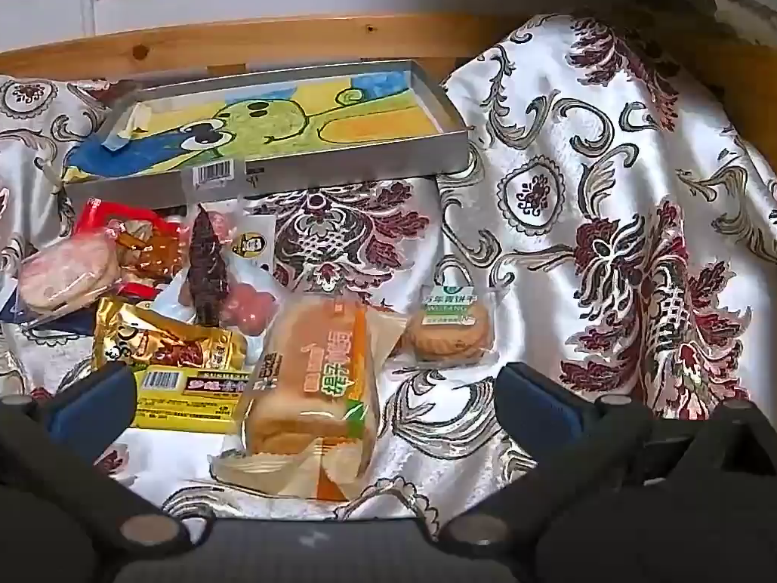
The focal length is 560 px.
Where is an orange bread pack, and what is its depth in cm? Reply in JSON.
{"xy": [307, 411], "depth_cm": 21.6}
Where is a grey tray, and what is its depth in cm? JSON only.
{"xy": [442, 152], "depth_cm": 45.0}
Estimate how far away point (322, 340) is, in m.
0.251
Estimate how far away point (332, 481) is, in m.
0.201
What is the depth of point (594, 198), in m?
0.354
